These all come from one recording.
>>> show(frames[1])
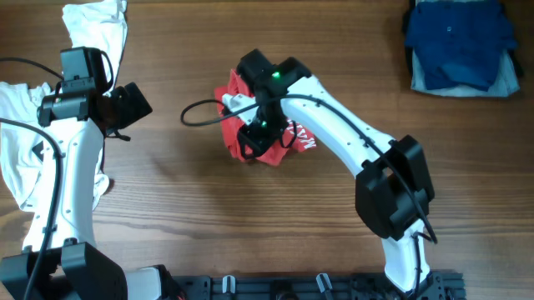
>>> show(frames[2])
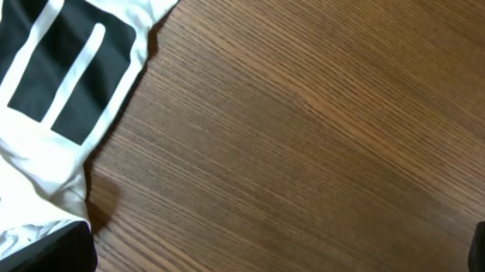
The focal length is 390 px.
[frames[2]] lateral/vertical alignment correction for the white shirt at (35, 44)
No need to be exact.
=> left by 0.15 m and up by 0.00 m
